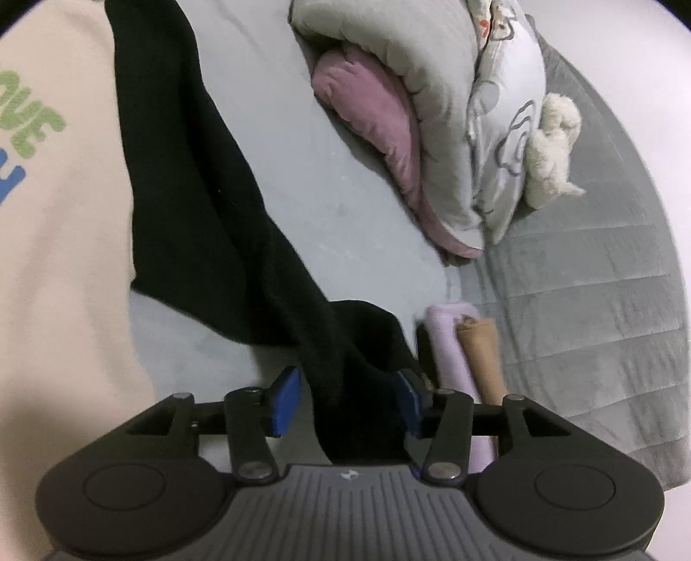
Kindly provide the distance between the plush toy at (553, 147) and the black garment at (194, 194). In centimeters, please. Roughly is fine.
66 cm
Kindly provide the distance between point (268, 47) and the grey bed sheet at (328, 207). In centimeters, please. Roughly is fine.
19 cm
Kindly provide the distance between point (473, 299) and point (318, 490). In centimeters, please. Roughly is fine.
69 cm
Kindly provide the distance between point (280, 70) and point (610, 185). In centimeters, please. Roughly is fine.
86 cm
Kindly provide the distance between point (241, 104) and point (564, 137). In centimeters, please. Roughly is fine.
67 cm
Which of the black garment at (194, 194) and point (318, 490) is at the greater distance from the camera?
The black garment at (194, 194)
